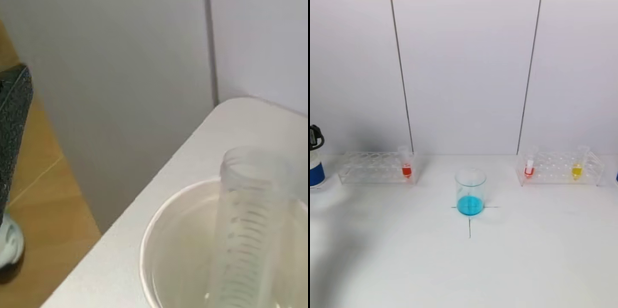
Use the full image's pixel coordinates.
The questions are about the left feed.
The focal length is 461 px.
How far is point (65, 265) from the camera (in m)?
1.182
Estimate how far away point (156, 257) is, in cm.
21.3
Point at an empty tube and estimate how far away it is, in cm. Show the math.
Position in the image: (248, 236)
Endpoints: (216, 239), (279, 246)
Size in pixels = √((279 - 216)² + (246 - 239)²) = 63 px
Physical size ≈ 2.9 cm
Distance from the camera = focal length × physical size / size in pixels = 461 × 2.9 / 63 = 21.2 cm
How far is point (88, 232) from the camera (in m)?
1.245
